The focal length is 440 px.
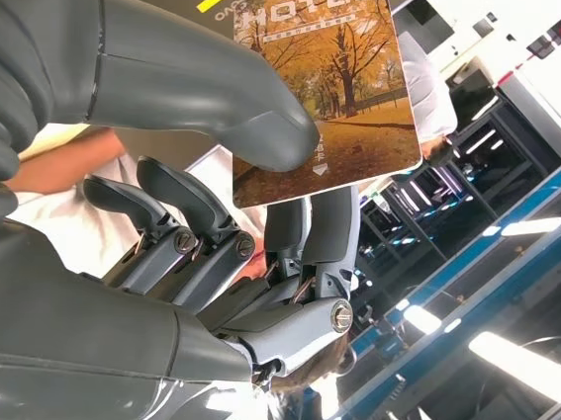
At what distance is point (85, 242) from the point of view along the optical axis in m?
0.652

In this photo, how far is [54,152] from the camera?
0.680 metres

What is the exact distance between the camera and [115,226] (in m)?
0.677

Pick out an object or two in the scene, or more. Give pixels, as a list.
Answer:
- room key card (327, 70)

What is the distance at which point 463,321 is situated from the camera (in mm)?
4014

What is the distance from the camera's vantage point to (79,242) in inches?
25.56
